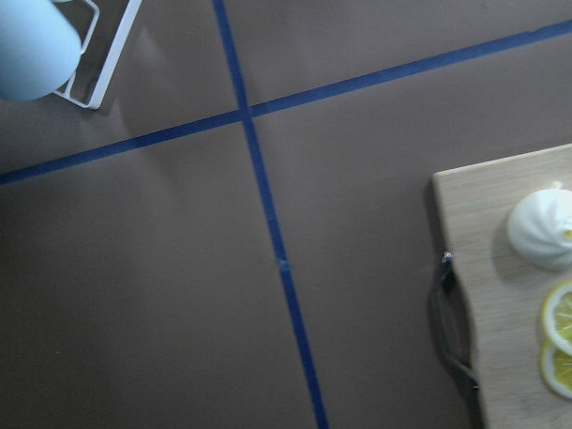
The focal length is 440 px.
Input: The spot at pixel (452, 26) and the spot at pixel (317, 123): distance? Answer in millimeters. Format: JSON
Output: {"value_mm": 129}
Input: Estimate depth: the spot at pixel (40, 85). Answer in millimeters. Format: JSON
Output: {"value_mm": 292}
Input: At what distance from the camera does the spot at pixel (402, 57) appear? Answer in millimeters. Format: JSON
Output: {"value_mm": 351}
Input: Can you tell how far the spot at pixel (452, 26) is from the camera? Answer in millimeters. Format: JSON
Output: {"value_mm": 343}
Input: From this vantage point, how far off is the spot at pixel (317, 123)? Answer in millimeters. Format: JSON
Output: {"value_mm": 365}
